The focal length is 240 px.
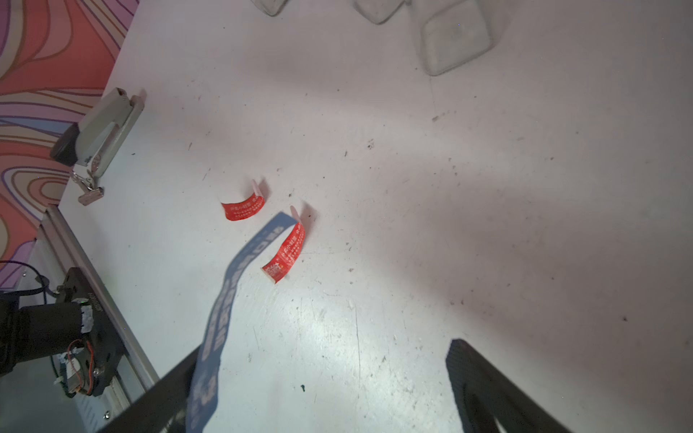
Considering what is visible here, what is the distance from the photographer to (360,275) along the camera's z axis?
19.8 centimetres

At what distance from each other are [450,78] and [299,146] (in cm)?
14.4

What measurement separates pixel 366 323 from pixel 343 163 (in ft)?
0.420

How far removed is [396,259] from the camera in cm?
18.8

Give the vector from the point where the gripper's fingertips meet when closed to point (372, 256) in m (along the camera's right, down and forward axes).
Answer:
(0.030, -0.020, 0.102)

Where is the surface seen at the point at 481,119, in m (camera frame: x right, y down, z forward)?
(0.108, -0.066, 0.178)

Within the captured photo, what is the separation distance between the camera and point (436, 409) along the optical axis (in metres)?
0.162

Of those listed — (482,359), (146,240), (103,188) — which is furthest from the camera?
(103,188)

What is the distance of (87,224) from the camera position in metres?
0.422

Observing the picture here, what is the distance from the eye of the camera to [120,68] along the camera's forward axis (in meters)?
0.460

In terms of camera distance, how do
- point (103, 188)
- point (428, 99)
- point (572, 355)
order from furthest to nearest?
point (103, 188), point (428, 99), point (572, 355)

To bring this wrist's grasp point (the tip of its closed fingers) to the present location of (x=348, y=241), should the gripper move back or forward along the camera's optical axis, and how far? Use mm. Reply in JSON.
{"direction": "forward", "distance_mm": 112}

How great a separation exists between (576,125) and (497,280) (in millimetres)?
105

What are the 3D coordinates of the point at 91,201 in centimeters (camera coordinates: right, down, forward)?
(-42.2, -2.4, 42.2)

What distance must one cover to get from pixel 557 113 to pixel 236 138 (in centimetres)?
29.4

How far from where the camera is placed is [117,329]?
0.328m

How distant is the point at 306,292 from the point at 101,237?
39.6 centimetres

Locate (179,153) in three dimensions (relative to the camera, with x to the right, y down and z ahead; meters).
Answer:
(-0.213, -0.080, 0.335)

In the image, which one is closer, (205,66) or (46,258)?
(205,66)

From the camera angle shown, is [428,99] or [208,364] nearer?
[208,364]

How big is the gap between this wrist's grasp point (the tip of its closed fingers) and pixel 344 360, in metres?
0.113

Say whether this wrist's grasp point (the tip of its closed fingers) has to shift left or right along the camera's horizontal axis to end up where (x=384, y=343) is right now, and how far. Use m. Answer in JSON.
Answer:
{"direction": "right", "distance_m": 0.037}

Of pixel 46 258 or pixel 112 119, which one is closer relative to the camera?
pixel 112 119

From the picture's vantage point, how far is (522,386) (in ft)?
0.476

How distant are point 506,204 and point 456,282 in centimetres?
6.0

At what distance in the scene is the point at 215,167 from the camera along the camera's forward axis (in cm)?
29.7

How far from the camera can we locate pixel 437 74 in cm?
19.7
